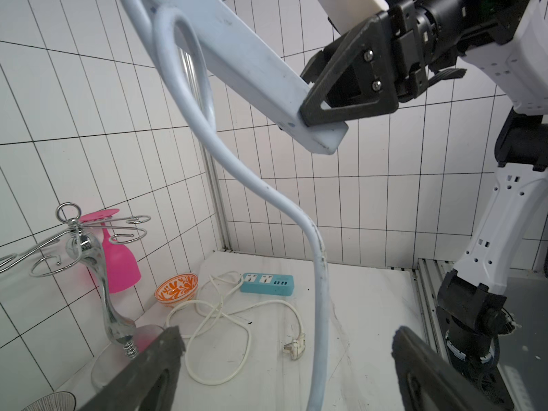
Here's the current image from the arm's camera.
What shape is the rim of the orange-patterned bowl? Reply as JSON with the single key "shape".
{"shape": "round"}
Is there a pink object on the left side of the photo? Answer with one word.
Yes
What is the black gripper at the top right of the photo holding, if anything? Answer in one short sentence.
It is holding a long, pale blue bar.
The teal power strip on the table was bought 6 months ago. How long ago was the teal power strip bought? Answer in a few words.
6 months ago
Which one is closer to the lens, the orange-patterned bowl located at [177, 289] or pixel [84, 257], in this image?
pixel [84, 257]
